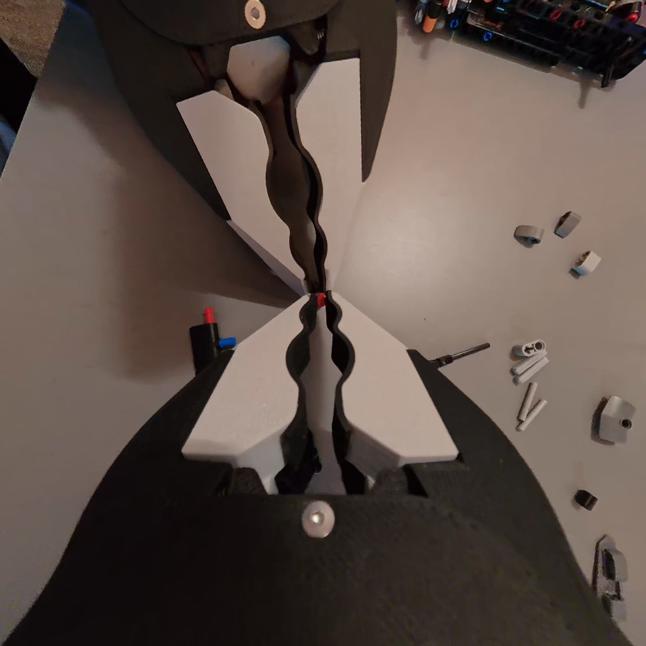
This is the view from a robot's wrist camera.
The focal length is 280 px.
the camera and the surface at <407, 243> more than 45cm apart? no
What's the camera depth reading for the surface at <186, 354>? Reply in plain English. Depth: 16.2cm.
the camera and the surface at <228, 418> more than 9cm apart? no
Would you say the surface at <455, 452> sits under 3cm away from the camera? no
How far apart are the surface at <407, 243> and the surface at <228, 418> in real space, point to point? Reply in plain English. About 15.2cm apart.
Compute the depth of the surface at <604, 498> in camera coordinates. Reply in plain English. Somewhere near 17.3cm.
